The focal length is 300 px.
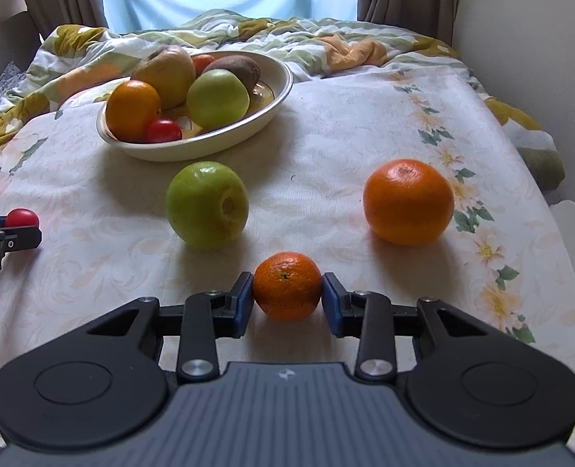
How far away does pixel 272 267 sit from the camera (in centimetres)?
12.9

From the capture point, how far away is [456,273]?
6.72 inches

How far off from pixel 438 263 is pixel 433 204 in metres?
0.043

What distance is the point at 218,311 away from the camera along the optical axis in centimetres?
9.8

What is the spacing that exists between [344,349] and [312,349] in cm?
1.7

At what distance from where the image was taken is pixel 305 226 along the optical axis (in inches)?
7.79

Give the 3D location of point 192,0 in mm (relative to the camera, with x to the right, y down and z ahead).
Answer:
(-470, -1126, 1109)

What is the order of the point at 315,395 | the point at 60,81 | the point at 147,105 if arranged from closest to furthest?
1. the point at 315,395
2. the point at 147,105
3. the point at 60,81

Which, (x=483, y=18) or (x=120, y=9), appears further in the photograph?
(x=120, y=9)

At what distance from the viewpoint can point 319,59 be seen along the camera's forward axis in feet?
2.225

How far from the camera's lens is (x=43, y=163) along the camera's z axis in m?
0.258

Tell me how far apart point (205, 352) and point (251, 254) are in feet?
0.399

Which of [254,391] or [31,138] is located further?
[31,138]

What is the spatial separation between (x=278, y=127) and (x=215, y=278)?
15.2 centimetres

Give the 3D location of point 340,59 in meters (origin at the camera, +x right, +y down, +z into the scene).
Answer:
(0.144, -0.462, 0.713)

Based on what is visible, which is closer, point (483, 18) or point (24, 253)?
point (24, 253)

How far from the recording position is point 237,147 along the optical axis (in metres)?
0.246

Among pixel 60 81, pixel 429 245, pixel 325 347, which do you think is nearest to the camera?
pixel 325 347

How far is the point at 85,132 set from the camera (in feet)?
0.943

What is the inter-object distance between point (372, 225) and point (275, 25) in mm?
1081

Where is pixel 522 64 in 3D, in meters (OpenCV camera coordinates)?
(0.709, -0.483, 0.594)

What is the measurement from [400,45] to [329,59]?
30.7cm

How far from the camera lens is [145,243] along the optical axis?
19.4 cm
